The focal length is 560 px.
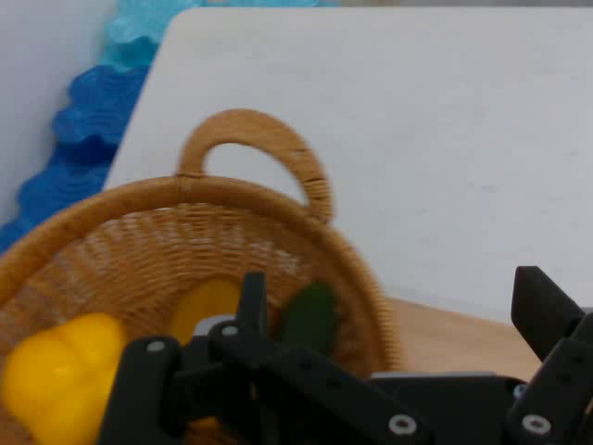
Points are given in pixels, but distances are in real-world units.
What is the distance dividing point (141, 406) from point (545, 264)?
0.362 m

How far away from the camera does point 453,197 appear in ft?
1.463

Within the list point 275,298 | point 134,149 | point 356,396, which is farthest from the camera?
point 134,149

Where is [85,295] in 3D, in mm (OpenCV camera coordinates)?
(-146, 51, 391)

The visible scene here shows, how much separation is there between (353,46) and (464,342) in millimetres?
314

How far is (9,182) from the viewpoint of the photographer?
0.573 m

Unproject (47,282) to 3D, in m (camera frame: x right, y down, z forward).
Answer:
(-0.164, 0.040, 0.373)

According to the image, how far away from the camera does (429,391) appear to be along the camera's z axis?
11.5 centimetres

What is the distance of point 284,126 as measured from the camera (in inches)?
12.61

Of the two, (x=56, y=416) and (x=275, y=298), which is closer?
(x=56, y=416)

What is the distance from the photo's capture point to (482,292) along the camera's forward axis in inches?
15.77

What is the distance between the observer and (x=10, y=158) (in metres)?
0.575

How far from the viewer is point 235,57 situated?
565mm

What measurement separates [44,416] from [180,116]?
0.311 meters

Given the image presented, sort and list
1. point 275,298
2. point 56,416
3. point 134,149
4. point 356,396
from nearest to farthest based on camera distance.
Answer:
point 356,396 < point 56,416 < point 275,298 < point 134,149

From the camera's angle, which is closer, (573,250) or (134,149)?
(573,250)

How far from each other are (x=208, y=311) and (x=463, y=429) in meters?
0.246

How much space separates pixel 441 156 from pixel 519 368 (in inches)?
7.31

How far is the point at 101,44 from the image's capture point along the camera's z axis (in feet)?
2.310

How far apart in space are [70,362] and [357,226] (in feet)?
0.753

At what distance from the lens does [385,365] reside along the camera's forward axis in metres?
0.288

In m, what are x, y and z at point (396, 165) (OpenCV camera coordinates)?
(0.083, -0.047, 0.469)
